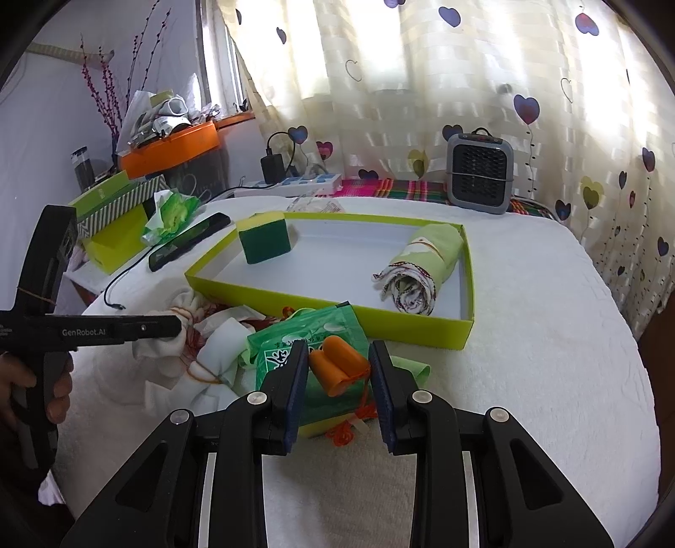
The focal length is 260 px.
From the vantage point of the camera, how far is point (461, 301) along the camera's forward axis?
0.676 feet

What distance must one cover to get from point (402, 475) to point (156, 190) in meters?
0.602

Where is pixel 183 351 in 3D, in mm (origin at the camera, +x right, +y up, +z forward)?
(-120, -54, 174)

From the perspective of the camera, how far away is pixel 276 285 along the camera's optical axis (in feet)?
0.836

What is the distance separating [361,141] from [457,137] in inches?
8.69

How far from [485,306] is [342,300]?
129mm

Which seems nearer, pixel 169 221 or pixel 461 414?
pixel 461 414

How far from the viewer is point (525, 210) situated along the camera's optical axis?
37.8 centimetres

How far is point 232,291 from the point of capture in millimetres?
215

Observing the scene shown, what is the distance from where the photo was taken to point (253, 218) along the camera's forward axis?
0.936ft

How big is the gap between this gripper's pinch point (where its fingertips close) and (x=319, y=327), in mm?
27

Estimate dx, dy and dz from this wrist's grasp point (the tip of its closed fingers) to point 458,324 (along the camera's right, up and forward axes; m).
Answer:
(0.079, 0.010, 0.026)

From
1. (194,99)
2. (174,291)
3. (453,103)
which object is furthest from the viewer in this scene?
(194,99)

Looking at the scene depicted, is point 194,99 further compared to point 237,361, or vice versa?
point 194,99

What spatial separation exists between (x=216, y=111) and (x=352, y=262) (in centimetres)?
56.1

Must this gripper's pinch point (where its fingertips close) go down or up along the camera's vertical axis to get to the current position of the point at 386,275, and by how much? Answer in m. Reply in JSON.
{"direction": "up", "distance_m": 0.043}

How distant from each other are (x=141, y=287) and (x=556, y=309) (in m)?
0.504

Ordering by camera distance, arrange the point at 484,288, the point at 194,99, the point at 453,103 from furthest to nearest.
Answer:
the point at 194,99 → the point at 453,103 → the point at 484,288

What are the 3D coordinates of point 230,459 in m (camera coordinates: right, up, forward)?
(-0.027, -0.045, 0.051)

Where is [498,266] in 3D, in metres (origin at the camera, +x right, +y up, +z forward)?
(0.176, 0.018, 0.242)

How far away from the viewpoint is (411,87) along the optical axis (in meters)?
0.397

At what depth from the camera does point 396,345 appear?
0.184 meters

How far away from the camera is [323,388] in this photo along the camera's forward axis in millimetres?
106

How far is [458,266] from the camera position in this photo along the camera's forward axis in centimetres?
23.6

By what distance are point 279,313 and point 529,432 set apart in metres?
0.207

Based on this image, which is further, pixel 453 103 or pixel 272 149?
pixel 272 149

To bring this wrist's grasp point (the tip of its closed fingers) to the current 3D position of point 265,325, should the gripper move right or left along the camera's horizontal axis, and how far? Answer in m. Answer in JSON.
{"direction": "left", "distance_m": 0.056}
